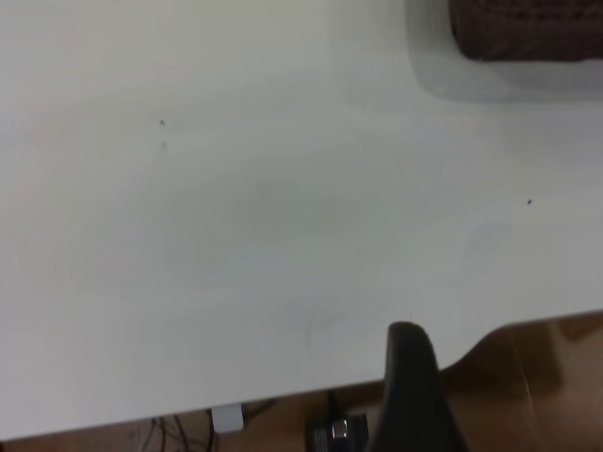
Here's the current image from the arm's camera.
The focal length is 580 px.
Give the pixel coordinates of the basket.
(x=529, y=27)
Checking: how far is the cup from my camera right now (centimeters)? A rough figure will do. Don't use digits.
Not in frame
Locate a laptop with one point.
Not visible
